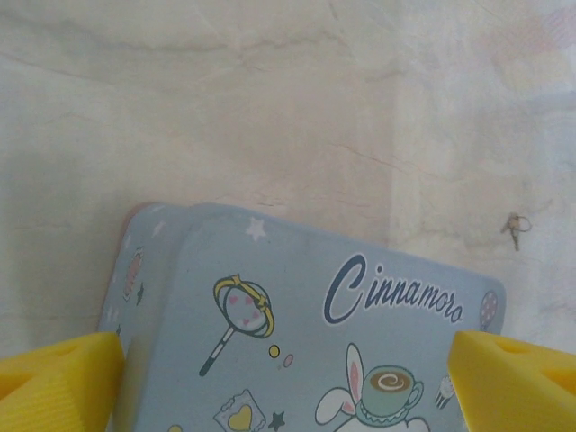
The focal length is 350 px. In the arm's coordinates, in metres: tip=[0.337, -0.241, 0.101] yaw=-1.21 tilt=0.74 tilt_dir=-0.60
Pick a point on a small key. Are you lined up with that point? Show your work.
Small key: at (515, 230)
Spot straight below the gripper: (277, 346)
Gap right in the image ≈ 0.335 m
Gap up in the image ≈ 0.006 m
Image right, in the arm's axes = (cos(yaw), sin(yaw)) = (cos(-1.21), sin(-1.21)) = (0.353, -0.936)
Image up, in the arm's axes = (-sin(yaw), cos(yaw)) = (0.936, 0.353)
Move = gap right × image right + gap up × image up = 0.335 × (0.353, -0.936) + 0.006 × (0.936, 0.353) = (0.124, -0.311) m
New position = tip + move = (0.337, -0.241) + (0.124, -0.311) = (0.461, -0.552) m
Length of the move = √(0.124² + (-0.311)²) = 0.335 m
Lined up (within 0.02 m)? 0.335 ≥ 0.02, so no
